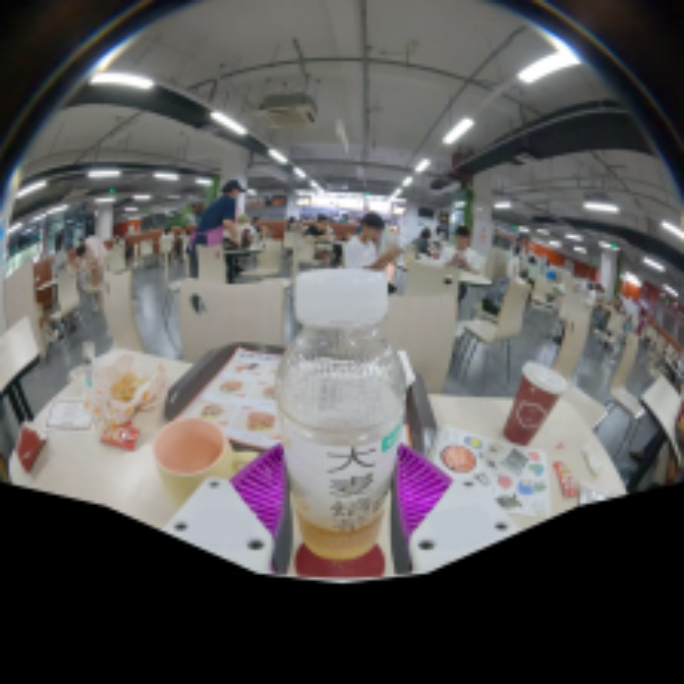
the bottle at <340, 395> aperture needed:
45 millimetres.
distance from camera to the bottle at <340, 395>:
90 millimetres.
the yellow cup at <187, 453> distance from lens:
241 millimetres.
